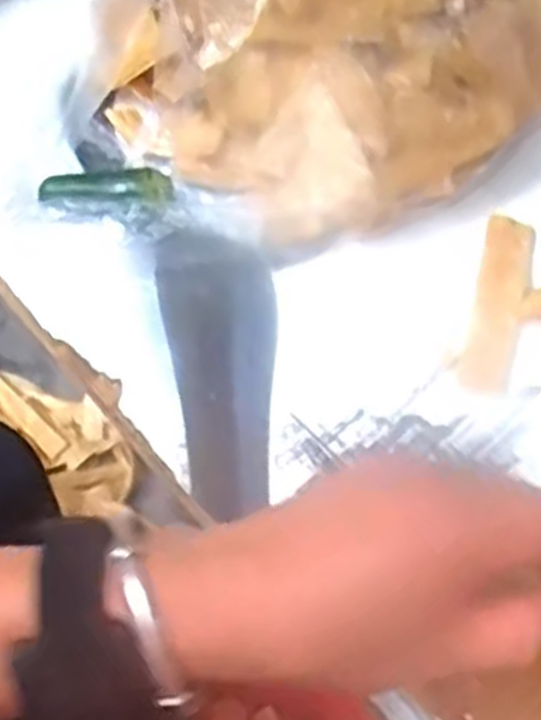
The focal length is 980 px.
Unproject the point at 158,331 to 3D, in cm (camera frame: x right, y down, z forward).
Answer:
(-5.1, -1.3, 44.1)

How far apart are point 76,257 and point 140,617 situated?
0.210 metres

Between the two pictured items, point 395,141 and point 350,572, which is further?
point 395,141

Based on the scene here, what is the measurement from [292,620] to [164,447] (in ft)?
0.461

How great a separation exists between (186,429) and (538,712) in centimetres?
17.4

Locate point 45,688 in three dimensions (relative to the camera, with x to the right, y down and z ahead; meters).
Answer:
(-0.063, 0.091, 0.274)

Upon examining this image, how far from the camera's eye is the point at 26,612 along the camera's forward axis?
280 mm

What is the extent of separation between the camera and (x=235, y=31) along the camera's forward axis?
0.445m

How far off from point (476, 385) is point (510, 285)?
0.187 ft

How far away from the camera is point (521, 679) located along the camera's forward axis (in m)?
0.358

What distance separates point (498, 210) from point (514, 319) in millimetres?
66

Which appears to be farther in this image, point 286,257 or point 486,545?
point 286,257

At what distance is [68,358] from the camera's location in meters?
0.438

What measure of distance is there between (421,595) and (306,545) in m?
0.037

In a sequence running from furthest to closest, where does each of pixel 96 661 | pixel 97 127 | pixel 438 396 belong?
pixel 97 127
pixel 438 396
pixel 96 661

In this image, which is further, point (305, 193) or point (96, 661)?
point (305, 193)

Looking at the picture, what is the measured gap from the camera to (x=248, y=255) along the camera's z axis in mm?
470

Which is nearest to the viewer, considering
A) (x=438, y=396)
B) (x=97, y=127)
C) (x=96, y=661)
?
(x=96, y=661)

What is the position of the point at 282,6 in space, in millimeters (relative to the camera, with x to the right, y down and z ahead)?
(6, -177, 484)

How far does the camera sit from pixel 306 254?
0.472 m

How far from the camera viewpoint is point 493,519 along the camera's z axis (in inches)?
11.54

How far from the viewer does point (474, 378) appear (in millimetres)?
446

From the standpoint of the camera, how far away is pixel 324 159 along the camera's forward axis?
474 millimetres
